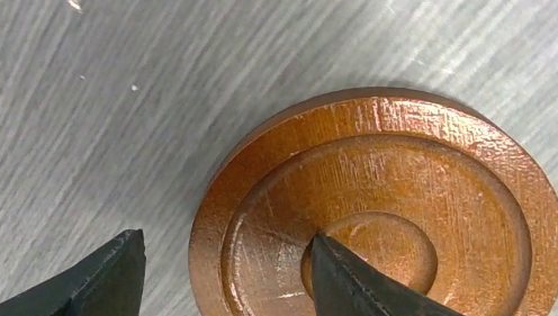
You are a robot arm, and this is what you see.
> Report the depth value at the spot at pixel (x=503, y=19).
Roughly 130 mm
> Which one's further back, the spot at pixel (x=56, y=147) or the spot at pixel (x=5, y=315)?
The spot at pixel (x=56, y=147)
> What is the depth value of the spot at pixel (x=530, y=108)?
Roughly 139 mm
